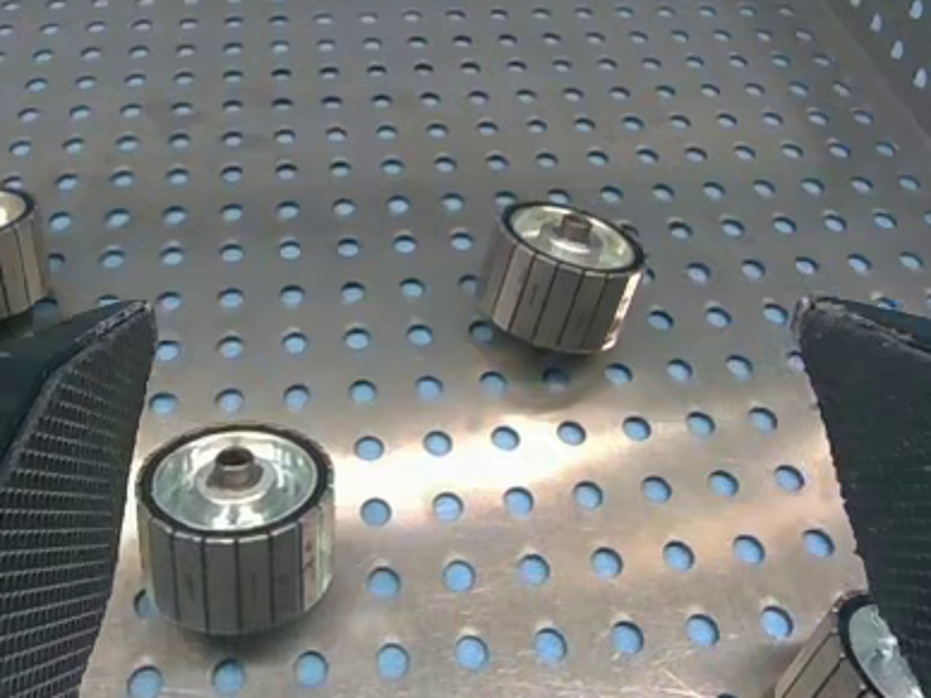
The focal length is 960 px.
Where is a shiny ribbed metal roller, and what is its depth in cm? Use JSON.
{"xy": [562, 269], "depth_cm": 20.5}
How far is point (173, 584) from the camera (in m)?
0.162
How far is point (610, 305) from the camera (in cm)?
21.0
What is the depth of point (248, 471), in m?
0.170
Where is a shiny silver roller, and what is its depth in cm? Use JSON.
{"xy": [238, 521], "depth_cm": 16.4}
